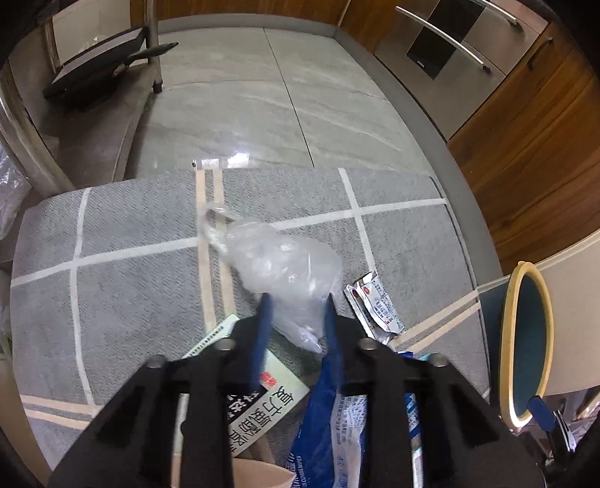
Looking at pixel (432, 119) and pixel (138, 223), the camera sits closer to pixel (138, 223).
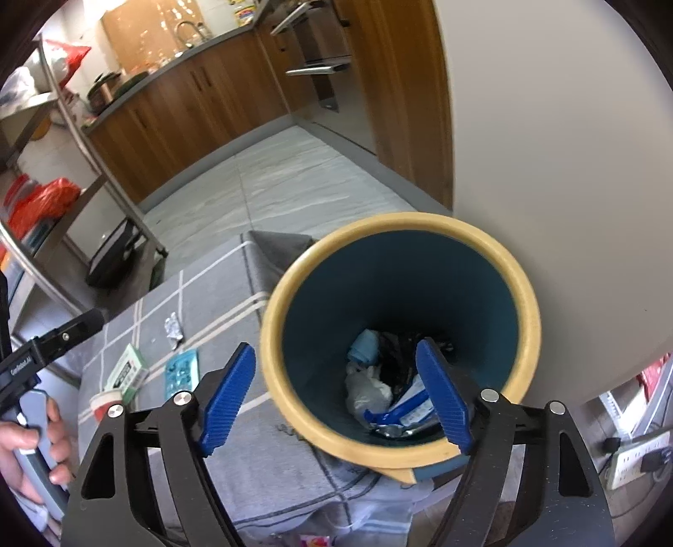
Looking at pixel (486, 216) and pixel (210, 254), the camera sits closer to pixel (486, 216).
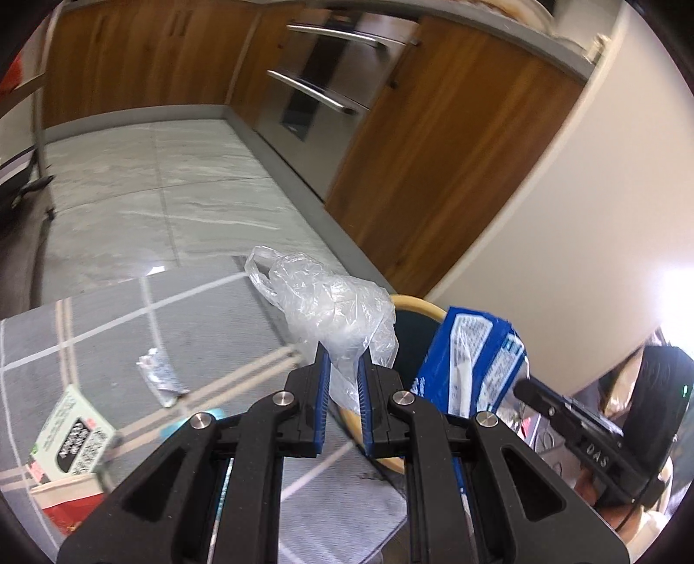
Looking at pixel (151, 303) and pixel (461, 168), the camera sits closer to pixel (151, 303).
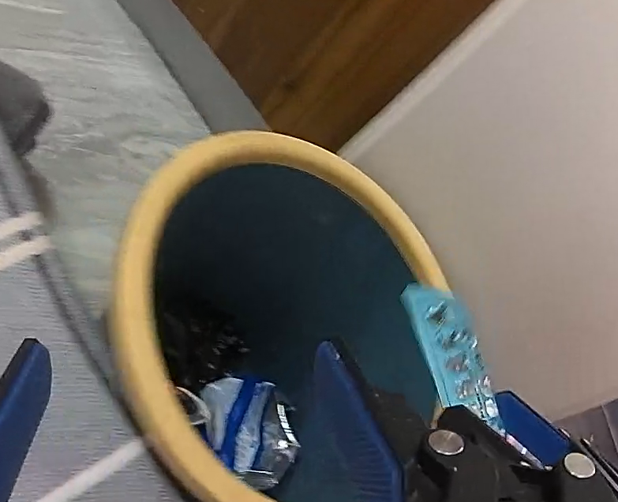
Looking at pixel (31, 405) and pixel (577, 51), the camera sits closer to pixel (31, 405).
